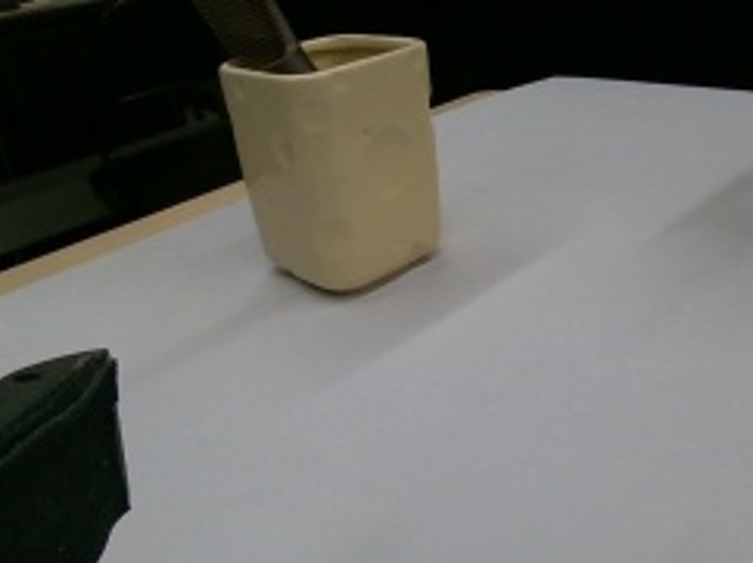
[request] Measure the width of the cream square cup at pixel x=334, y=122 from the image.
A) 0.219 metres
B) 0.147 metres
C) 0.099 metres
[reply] C
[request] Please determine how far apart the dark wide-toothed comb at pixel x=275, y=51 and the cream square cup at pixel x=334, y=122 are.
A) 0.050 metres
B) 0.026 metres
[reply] A
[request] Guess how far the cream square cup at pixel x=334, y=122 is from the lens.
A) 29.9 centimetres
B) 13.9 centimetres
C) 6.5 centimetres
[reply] A
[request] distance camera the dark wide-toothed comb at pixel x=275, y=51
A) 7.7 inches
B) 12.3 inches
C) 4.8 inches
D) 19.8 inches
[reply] B
